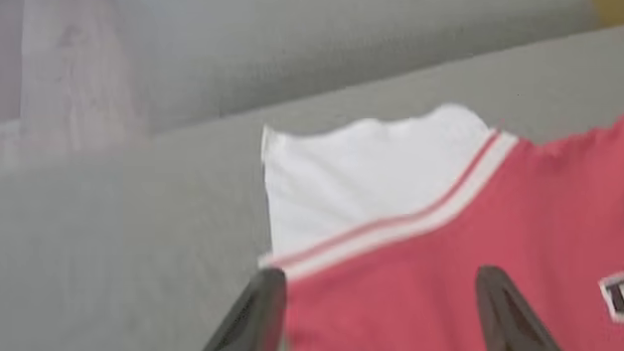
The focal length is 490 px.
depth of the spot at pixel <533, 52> About 16.3 in.
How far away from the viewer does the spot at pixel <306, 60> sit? Somewhere near 20.0 in.
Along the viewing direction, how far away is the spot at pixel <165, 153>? The depth is 12.5 in.
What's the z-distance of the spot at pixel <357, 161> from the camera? 11.0 in.
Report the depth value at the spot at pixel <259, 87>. I'd estimate 19.6 in.
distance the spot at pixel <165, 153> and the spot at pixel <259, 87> roughly 7.9 in
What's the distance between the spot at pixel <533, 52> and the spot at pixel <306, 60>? It's about 8.5 in.
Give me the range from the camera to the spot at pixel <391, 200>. Roughly 9.8 in.
